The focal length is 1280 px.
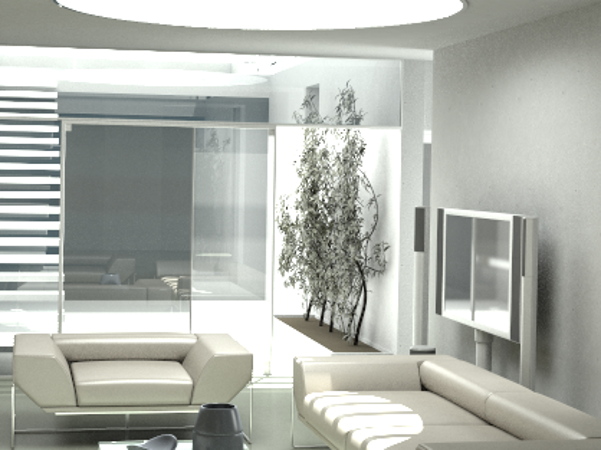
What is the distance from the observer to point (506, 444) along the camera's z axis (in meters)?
5.38

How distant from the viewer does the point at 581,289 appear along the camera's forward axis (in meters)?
7.45

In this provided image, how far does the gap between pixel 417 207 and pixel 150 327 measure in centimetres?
252

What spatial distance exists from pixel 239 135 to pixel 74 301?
193 centimetres

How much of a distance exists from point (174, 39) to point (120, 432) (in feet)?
10.1

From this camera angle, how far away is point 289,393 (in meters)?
9.89

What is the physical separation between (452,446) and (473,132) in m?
4.25

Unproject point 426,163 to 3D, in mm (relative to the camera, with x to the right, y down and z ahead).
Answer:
(1105, -545, 11238)

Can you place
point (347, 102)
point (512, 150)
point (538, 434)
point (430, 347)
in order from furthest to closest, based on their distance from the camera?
point (347, 102), point (430, 347), point (512, 150), point (538, 434)

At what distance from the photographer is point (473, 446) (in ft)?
17.5

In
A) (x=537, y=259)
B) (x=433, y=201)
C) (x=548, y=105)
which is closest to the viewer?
(x=537, y=259)

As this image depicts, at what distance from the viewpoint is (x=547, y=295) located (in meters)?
7.93

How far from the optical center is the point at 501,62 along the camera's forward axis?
8.71 metres

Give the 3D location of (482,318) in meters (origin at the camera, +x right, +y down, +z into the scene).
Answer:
(1.19, 0.61, 8.39)

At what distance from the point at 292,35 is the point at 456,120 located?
4.63 ft

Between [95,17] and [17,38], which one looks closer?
[95,17]

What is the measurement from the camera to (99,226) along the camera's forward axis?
411 inches

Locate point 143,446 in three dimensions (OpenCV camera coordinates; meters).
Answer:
(-0.82, 1.14, 6.61)

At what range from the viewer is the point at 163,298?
10.6 metres

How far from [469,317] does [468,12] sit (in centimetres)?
210

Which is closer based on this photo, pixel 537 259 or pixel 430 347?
pixel 537 259

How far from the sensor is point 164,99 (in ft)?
34.6

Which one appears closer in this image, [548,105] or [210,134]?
[548,105]
